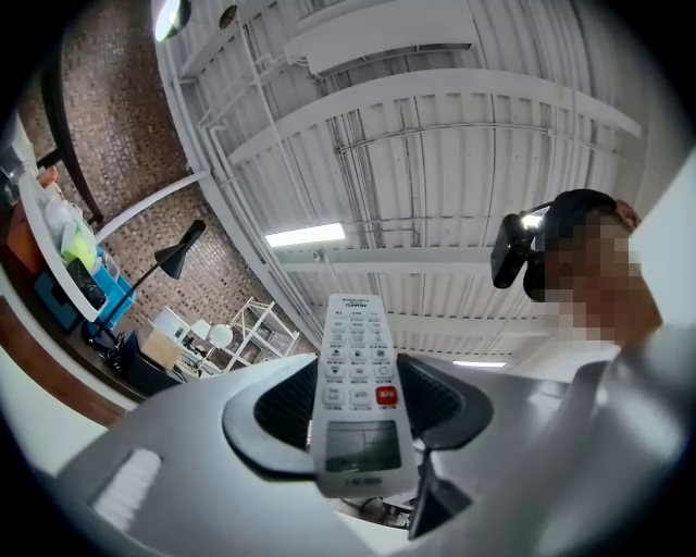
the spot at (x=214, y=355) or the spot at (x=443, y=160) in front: spot at (x=443, y=160)
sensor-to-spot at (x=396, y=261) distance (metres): 2.08
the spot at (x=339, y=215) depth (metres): 2.22
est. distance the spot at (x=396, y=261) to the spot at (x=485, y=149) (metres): 1.64
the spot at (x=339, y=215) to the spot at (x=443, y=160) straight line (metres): 1.44
